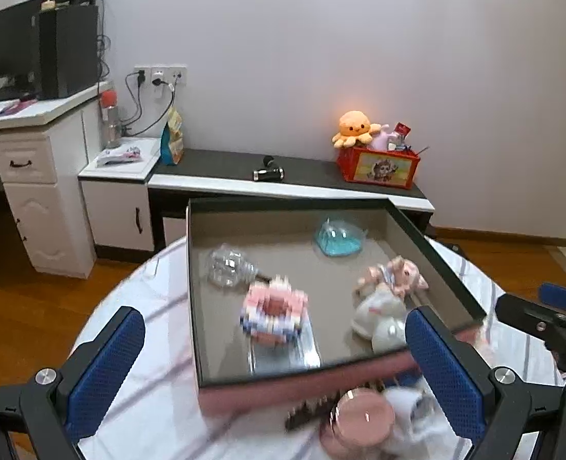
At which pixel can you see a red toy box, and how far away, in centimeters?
(377,168), 129.9 centimeters

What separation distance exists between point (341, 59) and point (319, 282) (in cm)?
119.6

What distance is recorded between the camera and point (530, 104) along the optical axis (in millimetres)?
1324

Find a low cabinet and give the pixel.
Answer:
(290, 183)

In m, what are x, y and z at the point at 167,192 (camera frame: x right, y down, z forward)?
(-0.439, -0.139, 1.138)

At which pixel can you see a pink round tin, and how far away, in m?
(362, 421), 0.188 m

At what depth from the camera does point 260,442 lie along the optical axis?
0.206 meters

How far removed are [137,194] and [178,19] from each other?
76.3cm

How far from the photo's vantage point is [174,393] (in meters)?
0.228

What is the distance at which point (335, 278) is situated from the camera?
37.1 centimetres

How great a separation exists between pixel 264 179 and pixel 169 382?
1037mm

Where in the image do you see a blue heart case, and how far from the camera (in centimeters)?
[339,237], 40.8 centimeters

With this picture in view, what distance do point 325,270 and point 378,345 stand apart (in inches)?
5.24

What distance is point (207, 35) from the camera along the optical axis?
1123 mm

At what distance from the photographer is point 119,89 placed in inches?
47.06

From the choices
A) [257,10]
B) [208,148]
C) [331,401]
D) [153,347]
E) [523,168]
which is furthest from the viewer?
[523,168]

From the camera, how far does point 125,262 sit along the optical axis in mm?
1304

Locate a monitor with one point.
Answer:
(3, 50)

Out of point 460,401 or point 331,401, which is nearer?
point 460,401

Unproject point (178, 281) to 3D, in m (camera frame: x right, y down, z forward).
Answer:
(-0.116, 0.058, 0.335)

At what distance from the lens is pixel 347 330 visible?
1.013ft

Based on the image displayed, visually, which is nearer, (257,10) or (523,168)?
(257,10)

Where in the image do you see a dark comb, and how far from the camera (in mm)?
(311, 411), 227 mm
